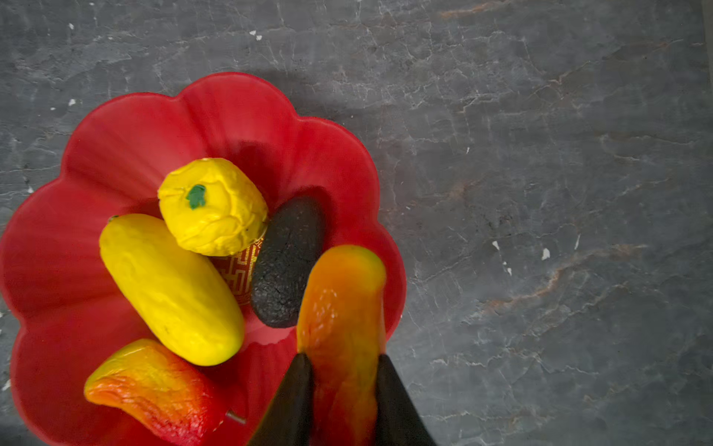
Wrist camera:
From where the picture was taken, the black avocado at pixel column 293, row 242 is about 17.0 cm away.
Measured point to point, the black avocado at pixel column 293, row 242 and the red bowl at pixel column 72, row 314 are 15.9 cm apart.
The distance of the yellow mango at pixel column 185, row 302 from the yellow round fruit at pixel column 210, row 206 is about 5.9 cm.
